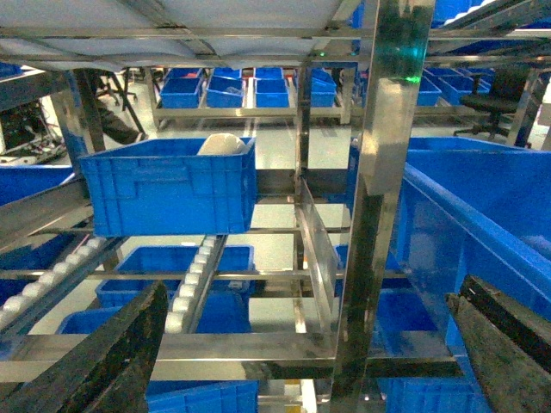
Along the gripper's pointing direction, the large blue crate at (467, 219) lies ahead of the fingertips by 20 cm.
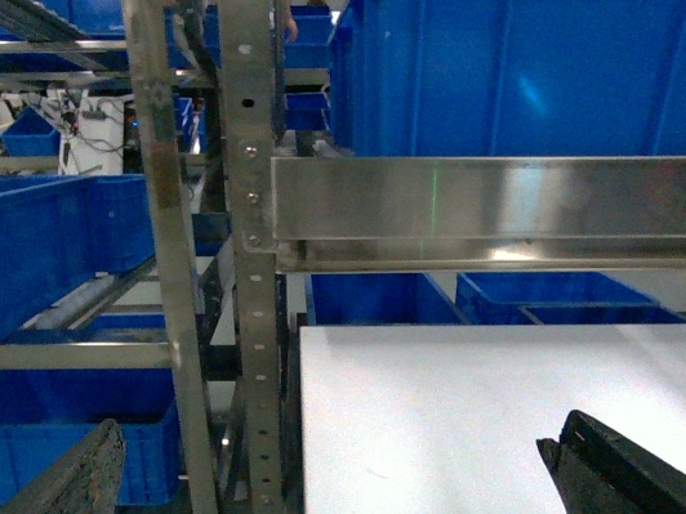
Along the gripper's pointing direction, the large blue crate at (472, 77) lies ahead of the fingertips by 39 cm.
